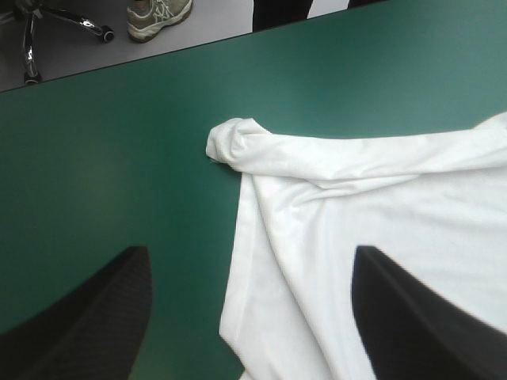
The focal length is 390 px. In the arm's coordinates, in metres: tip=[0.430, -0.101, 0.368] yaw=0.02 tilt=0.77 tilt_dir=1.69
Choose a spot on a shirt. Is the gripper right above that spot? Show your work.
Shirt: pixel (364, 206)
Going straight down, the gripper lands at: (286, 317)
Gap right in the picture ≈ 0.088 m
Gap up in the picture ≈ 0.104 m
Picture right, in the arm's axes = (cos(yaw), sin(yaw)) = (cos(0.02), sin(0.02)) = (1.000, 0.020)
Picture up, in the arm's axes = (-sin(yaw), cos(yaw)) = (-0.020, 1.000)
Move = gap right · picture right + gap up · picture up = 0.088 · (1.000, 0.020) + 0.104 · (-0.020, 1.000) = (0.086, 0.106) m
Target = tip + move = (0.430, -0.101) + (0.086, 0.106) = (0.516, 0.005) m
Length of the move = √(0.086² + 0.106²) = 0.136 m
Lined up (within 0.02 m)? 0.136 ≥ 0.02, so no
